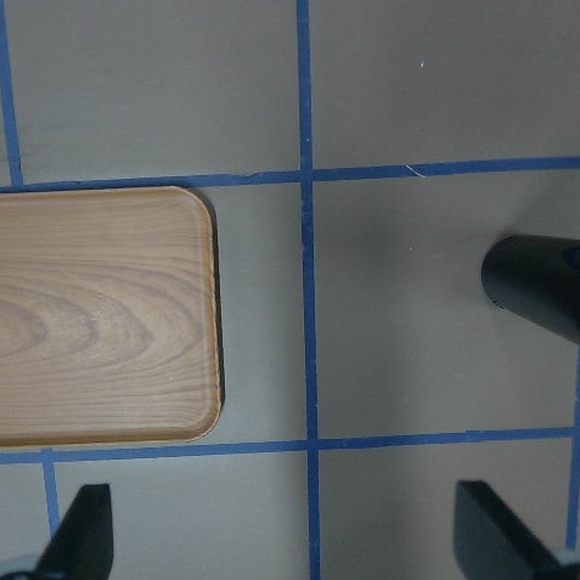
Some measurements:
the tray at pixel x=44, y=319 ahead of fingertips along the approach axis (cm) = 33.3
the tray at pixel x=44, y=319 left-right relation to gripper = left
